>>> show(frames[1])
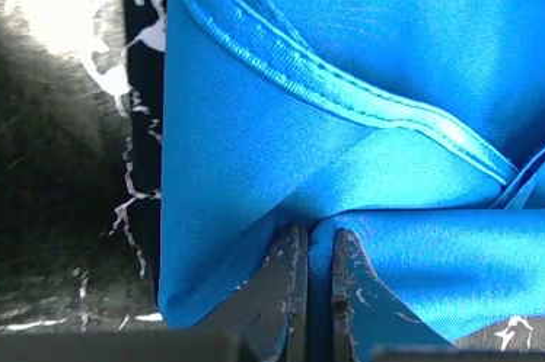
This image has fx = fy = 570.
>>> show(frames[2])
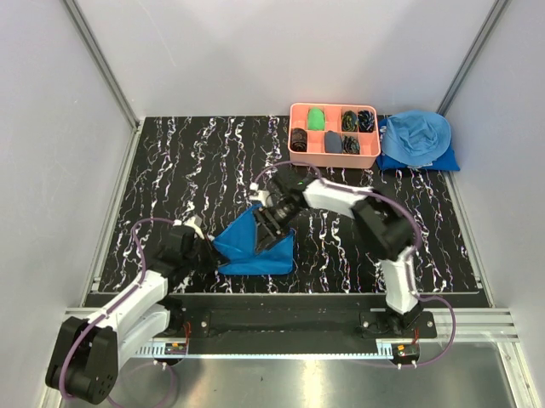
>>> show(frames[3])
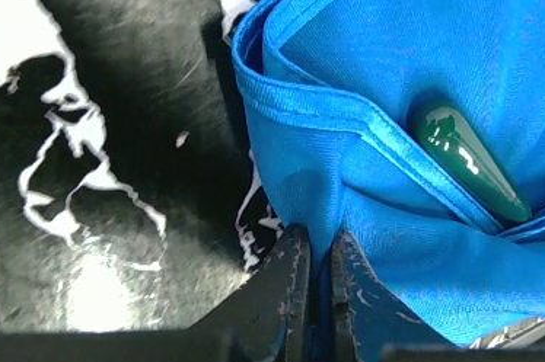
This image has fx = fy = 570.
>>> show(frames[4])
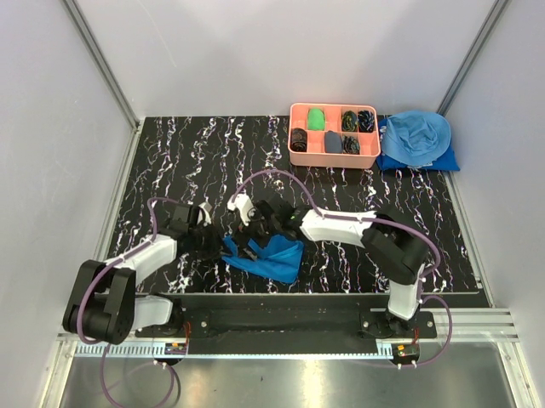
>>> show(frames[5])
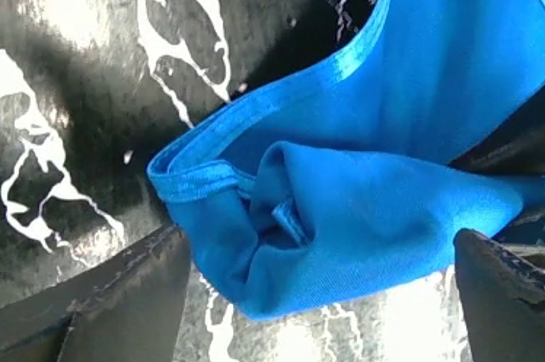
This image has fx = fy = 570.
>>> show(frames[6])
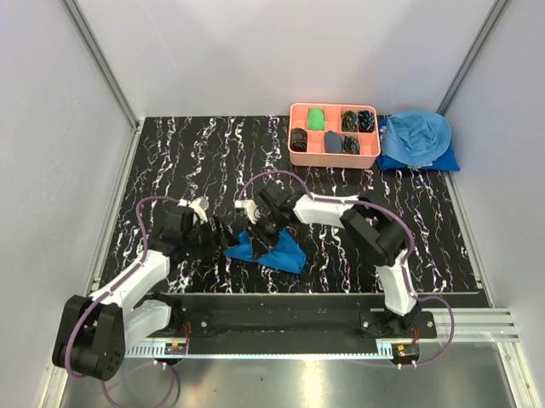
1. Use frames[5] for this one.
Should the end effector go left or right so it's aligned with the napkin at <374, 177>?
Right
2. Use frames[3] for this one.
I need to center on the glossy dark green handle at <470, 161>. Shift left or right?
Right
